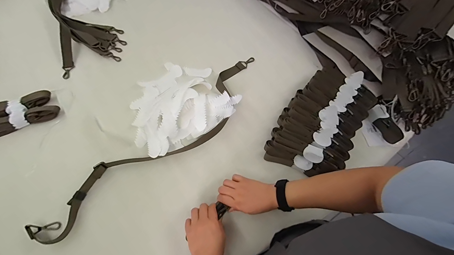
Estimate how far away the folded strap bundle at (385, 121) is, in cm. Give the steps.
Endpoints: (372, 107), (396, 143)
Actual size: about 13.5 cm
Size in the image = sqrt((396 - 372)^2 + (143 - 107)^2) = 43 px
Focal length: about 210 px
Depth = focal length * actual size / size in the image = 210 * 13.5 / 43 = 65.9 cm
